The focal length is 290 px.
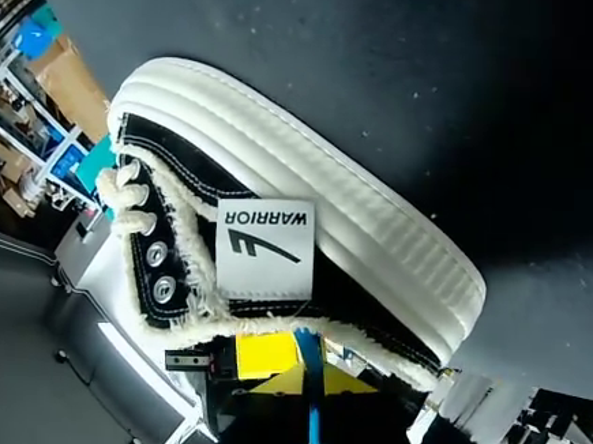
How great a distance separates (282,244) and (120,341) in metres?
3.030

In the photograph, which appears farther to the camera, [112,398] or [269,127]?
[112,398]

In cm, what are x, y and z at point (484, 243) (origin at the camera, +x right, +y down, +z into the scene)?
(6.5, 0.6, 8.4)

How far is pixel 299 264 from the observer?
0.095 m

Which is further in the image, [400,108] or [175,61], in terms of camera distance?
[175,61]

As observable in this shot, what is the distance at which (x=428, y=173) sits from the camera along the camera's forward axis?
8.2cm

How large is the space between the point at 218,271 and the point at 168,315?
32 mm

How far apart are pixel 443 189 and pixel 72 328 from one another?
352.3 centimetres

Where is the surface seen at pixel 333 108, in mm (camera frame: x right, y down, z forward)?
(12, -39, 91)

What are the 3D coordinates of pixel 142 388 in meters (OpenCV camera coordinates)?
(-1.535, 1.569, 2.145)

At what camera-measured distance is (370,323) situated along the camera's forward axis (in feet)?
0.308

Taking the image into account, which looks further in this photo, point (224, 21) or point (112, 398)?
point (112, 398)

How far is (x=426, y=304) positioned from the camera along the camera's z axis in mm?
87

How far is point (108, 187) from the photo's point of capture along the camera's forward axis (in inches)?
5.68

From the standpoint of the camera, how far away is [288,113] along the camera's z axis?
11.2 cm

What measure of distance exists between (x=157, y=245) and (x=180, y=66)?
0.299 feet

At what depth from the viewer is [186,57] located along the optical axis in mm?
129

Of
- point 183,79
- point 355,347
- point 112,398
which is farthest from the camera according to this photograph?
point 112,398

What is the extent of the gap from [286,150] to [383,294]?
6.3cm

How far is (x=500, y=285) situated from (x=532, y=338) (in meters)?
0.043

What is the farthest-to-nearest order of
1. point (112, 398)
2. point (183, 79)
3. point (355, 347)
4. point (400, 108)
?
point (112, 398) > point (183, 79) > point (355, 347) > point (400, 108)

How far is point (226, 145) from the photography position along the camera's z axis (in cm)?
10.9

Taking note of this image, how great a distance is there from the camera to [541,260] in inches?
2.55
